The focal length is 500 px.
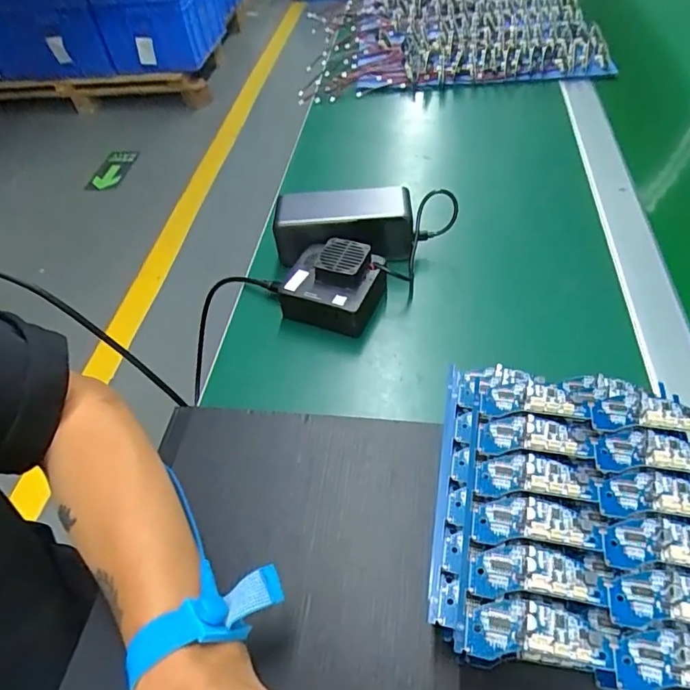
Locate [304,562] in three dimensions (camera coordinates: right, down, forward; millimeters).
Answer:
(-25, 135, 311)

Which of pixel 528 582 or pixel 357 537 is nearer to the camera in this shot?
pixel 528 582

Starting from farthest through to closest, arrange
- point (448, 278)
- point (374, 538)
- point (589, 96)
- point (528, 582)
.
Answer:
point (589, 96)
point (448, 278)
point (374, 538)
point (528, 582)

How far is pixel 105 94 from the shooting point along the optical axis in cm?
216.5

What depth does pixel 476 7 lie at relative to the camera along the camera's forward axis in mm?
880

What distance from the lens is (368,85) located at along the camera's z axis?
0.75 m

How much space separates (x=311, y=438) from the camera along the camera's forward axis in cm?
36.8

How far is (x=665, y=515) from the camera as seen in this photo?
0.856ft

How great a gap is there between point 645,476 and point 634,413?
0.04m

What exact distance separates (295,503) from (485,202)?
0.34 metres

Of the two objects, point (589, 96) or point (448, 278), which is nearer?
point (448, 278)

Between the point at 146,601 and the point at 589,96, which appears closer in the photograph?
the point at 146,601

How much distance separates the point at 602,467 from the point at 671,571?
59mm

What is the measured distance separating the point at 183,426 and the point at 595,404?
283 millimetres

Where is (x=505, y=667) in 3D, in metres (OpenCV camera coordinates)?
(0.087, 0.174, 0.271)

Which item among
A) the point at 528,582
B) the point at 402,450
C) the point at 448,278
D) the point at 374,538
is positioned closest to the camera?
the point at 528,582

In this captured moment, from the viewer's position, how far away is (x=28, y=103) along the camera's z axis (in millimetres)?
2202

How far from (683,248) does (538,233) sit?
4.146ft

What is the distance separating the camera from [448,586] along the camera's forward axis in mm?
263

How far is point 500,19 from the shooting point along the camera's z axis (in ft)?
2.51

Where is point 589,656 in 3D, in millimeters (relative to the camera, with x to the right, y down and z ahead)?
(109, 139, 225)

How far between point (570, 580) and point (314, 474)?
6.66 inches

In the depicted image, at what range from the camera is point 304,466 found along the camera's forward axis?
0.35 m
